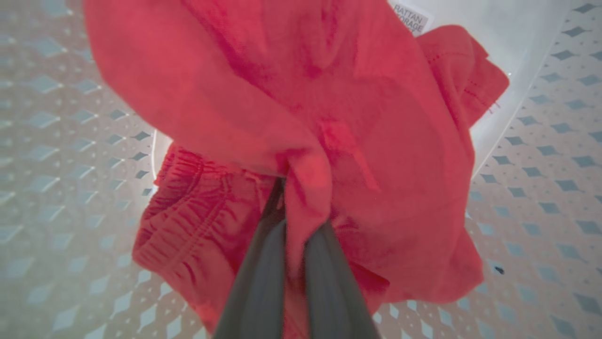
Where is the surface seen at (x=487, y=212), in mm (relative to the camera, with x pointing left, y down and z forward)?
(-102, 27, 123)

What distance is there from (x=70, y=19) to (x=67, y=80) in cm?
2.3

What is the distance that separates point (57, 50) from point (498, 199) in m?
0.210

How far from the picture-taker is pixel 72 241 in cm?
9.8

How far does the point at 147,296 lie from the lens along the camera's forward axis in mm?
108

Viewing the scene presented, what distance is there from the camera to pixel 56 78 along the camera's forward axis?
0.082 m

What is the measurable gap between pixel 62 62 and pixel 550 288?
0.699ft

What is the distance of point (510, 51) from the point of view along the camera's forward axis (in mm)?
134

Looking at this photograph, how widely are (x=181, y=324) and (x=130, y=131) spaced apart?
106 millimetres

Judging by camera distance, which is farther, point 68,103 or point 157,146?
point 157,146

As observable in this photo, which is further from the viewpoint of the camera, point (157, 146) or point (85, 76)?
point (157, 146)

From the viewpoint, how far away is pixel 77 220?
0.335ft

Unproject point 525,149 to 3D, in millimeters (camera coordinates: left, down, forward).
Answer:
(-118, -7, 117)

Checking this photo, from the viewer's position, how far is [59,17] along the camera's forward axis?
2.94 inches

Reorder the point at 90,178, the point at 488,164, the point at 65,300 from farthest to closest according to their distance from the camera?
the point at 488,164 > the point at 90,178 > the point at 65,300

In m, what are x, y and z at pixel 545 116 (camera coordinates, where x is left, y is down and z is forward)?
(-0.125, -0.024, 0.112)

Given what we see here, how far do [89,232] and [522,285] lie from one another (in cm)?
20.2

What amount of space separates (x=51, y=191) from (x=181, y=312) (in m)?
0.081

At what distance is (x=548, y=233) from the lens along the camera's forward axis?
96 millimetres

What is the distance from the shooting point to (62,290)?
87 mm

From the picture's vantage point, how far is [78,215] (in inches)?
4.05

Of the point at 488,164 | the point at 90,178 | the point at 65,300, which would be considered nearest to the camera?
the point at 65,300

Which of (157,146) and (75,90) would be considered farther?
(157,146)
